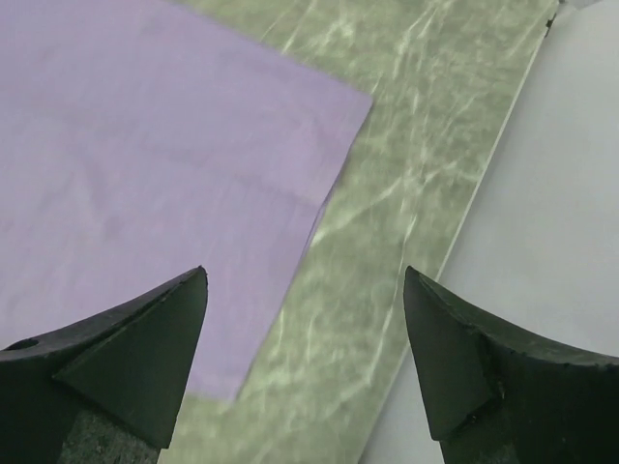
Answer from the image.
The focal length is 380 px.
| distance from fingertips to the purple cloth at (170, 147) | 259 mm. |
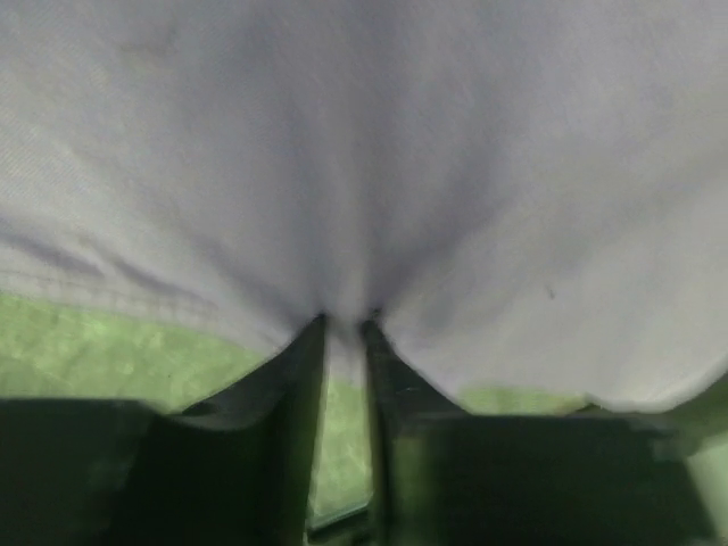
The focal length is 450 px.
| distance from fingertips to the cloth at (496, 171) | 69 mm. |
